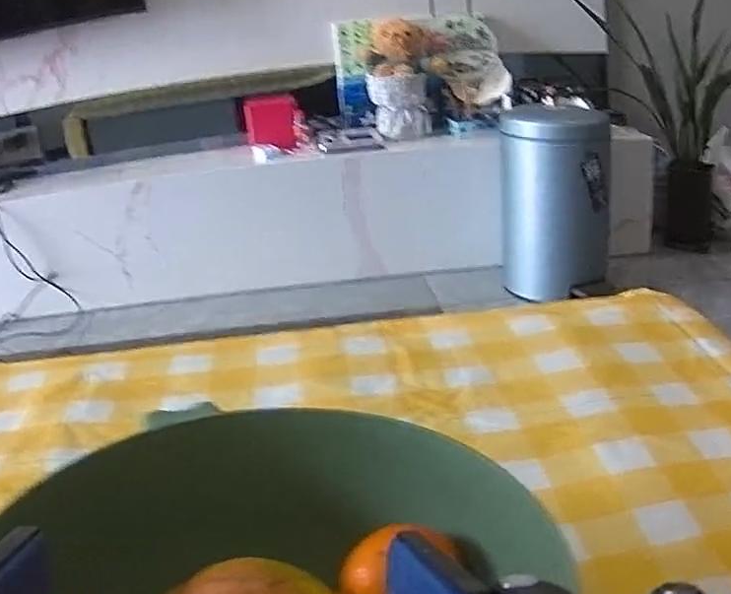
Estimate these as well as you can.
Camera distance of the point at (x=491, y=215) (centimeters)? 176.6 centimeters
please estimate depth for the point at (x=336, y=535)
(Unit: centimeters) 29.0 centimeters
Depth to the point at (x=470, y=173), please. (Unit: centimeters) 173.0 centimeters
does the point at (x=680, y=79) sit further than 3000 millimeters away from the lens no
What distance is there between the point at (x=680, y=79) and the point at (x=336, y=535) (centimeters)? 190.3 centimeters
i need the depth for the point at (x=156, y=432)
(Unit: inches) 11.0 inches
